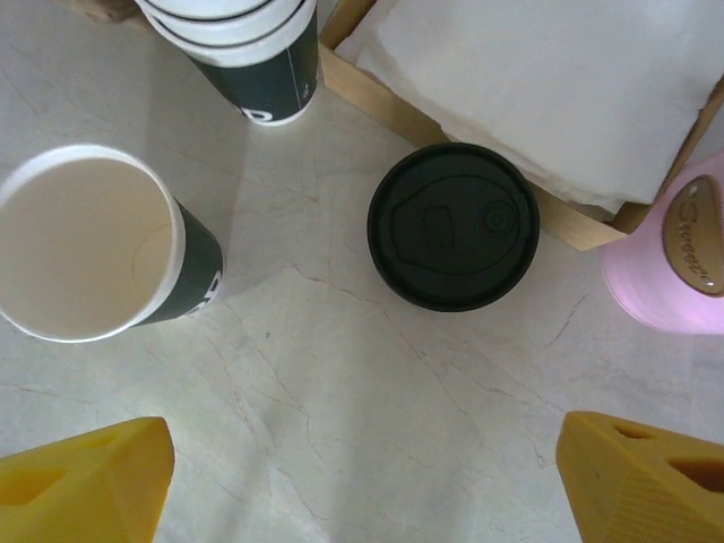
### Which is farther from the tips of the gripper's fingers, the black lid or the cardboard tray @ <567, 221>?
cardboard tray

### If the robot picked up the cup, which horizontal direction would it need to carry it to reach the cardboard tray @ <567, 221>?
right

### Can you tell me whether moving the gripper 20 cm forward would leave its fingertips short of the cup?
No.

